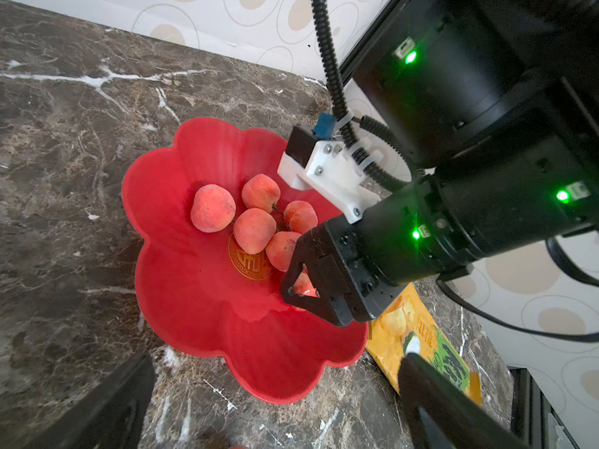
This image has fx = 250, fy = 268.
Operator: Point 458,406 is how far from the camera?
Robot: Looks like 7.2 cm.
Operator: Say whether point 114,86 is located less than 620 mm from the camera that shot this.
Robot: yes
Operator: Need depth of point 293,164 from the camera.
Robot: That's 21.8 cm.
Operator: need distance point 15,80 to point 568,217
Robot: I get 38.7 cm.
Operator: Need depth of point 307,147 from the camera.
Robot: Close to 20.4 cm.
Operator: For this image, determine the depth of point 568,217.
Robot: Depth: 11.9 cm.
